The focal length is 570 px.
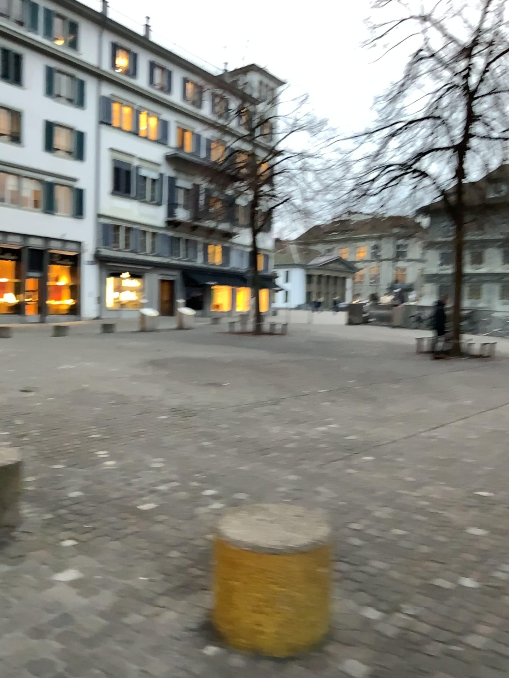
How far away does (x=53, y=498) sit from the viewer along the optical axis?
369 cm

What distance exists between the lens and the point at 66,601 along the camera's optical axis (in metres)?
2.50

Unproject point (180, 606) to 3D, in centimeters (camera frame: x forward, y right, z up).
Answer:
(248, -32, -120)

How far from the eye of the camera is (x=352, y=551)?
310cm

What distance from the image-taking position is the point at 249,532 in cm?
230

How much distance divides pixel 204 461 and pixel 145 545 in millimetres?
1569

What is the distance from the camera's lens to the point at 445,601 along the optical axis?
2578 millimetres

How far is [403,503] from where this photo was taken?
12.6 feet

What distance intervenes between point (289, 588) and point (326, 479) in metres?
2.28

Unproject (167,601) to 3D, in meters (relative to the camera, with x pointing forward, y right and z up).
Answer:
(2.52, -0.38, -1.20)

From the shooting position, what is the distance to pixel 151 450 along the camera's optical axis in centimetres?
488

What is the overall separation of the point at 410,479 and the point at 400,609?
6.36ft

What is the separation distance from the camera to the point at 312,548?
2.12m

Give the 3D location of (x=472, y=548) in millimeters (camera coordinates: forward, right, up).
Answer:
(3158, 1218, -1209)

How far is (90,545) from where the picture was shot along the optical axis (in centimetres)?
305
